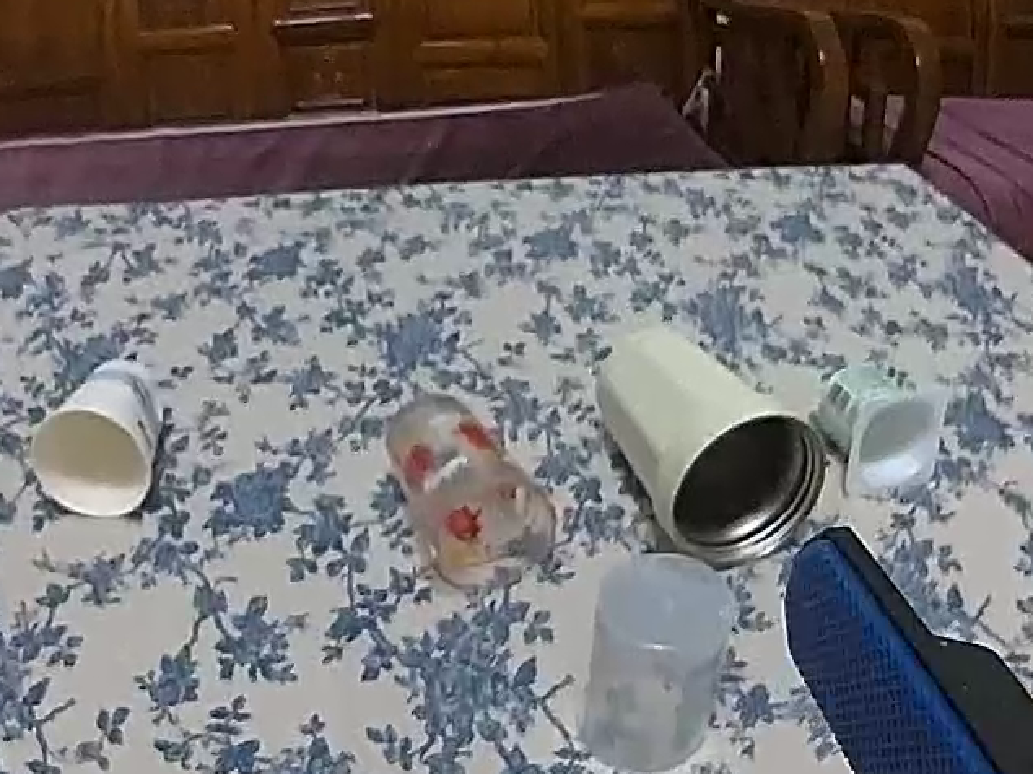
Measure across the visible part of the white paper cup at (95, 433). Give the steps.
Real span ≈ 7.1 cm
Edges: (64, 399), (149, 493)
Span in pixels = √((149 − 64)² + (493 − 399)²) = 127 px
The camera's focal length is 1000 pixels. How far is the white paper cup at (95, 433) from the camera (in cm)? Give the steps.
Distance = focal length × real span ÷ span in pixels = 1000 × 7.1 ÷ 127 = 55.9 cm
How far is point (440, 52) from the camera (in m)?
1.563
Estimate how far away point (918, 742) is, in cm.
7.7
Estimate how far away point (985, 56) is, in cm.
155.1
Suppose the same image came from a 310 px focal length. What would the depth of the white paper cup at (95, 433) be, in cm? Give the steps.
Distance = focal length × real span ÷ span in pixels = 310 × 7.1 ÷ 127 = 17.3 cm
